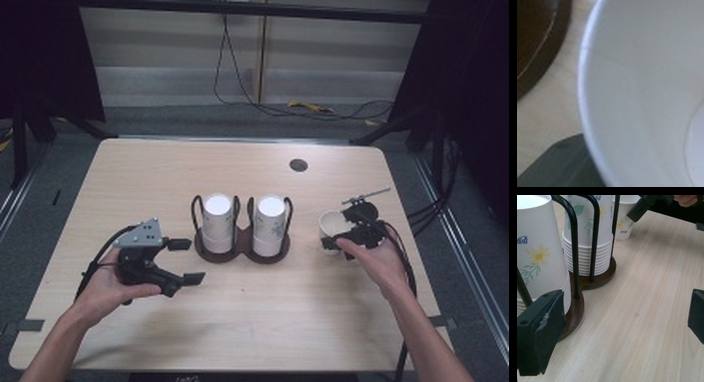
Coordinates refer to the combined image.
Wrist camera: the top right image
Between pixel (527, 153) and pixel (597, 185), the greater distance from the camera belongs to pixel (527, 153).
Between pixel (603, 138) and pixel (559, 73), the greater distance from the camera belongs to pixel (559, 73).
Between pixel (539, 144) and pixel (599, 23), the greater distance from the camera belongs to pixel (539, 144).
The range from the camera to pixel (561, 115) is 0.172 m.
The straight-line distance between pixel (561, 115) and pixel (603, 138) is 0.102 m.
